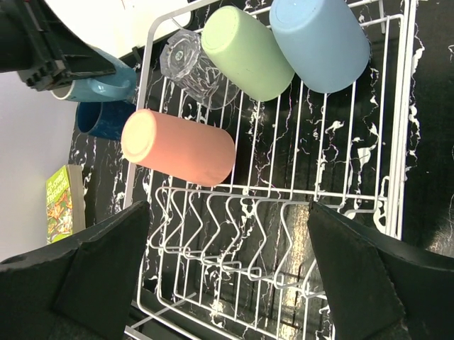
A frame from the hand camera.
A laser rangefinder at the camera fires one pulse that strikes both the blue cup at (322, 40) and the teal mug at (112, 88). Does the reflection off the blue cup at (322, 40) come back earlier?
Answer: yes
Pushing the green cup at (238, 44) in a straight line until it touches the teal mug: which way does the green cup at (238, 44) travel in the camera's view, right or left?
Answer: left
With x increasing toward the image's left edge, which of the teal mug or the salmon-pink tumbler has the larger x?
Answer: the teal mug
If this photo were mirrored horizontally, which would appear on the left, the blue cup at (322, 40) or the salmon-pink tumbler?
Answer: the blue cup
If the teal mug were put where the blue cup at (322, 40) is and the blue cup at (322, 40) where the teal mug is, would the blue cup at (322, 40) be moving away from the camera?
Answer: yes
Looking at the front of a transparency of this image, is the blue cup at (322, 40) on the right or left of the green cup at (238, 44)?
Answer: right
